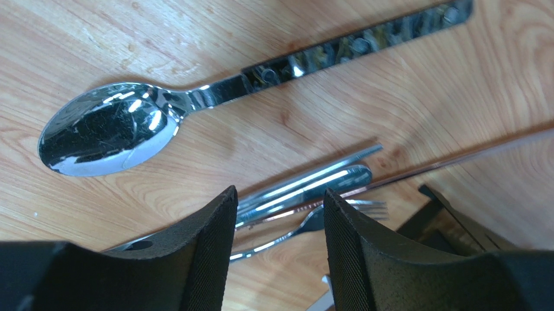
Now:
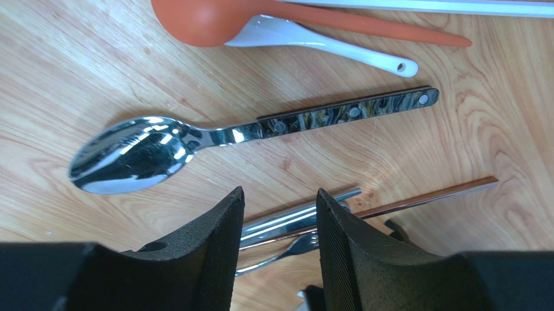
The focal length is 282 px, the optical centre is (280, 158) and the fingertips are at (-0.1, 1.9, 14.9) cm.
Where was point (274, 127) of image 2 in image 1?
[261, 76]
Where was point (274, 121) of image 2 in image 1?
[260, 68]
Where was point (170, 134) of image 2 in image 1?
[142, 100]
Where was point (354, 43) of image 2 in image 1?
out of view
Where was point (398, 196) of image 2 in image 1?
[431, 152]
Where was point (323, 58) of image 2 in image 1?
out of view
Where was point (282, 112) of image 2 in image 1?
[277, 56]
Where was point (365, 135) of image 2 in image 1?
[381, 72]
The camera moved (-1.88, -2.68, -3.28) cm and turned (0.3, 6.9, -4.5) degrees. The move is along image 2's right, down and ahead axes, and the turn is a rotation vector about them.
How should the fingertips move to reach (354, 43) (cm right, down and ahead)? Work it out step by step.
Same point in image 1: out of view, so can't triangulate
Estimated depth ≈ 15.6 cm
Right of the camera = (x − centre x) × depth ÷ focal length = (354 − 280) × 15.6 ÷ 282 = 4.1 cm
Down from the camera = (y − centre y) × depth ÷ focal length = (43 − 158) × 15.6 ÷ 282 = -6.4 cm
From the fingertips = (right, down, depth) − fingertips = (4.1, -6.4, 15.6) − (-0.1, 1.9, 14.9) = (4.2, -8.3, 0.7) cm
Would closing now pinch that exact spot? no
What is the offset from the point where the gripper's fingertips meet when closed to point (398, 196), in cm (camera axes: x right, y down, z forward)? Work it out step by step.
Same point in image 1: (431, 152)
Lens distortion: small
Corrected for the turn = (431, 152) rotated by (-0.3, -6.9, 4.5) degrees = (390, 164)
Disparity in y = 164 − 196 = -32 px
Pixels from centre = 164 − 158 = 6 px
Depth = (focal length × move down − pixels from centre × move ahead) ÷ disparity = (282 × (-2.68) − 6 × (-3.28)) ÷ (-32) = (-755.76 − (-19.68)) ÷ (-32) = -736.08 ÷ (-32) = 23.0 cm
Right of the camera = (x − centre x) × depth ÷ focal length = (398 − 280) × 23.0 ÷ 282 = 9.6 cm
Down from the camera = (y − centre y) × depth ÷ focal length = (196 − 158) × 23.0 ÷ 282 = 3.1 cm
From the fingertips = (right, down, depth) − fingertips = (9.6, 3.1, 23.0) − (-0.1, 1.9, 14.9) = (9.7, 1.2, 8.1) cm
Would closing now pinch that exact spot? no
